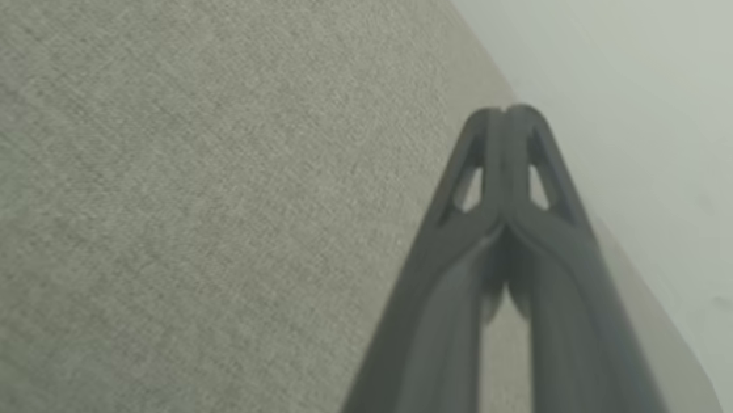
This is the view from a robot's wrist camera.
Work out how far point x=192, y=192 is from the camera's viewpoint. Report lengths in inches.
8.5 in
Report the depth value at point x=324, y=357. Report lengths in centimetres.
23.7 cm
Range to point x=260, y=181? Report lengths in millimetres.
236 mm
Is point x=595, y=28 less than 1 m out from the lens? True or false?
true
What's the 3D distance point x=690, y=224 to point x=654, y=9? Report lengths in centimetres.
31.3 cm
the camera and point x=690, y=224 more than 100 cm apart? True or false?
false
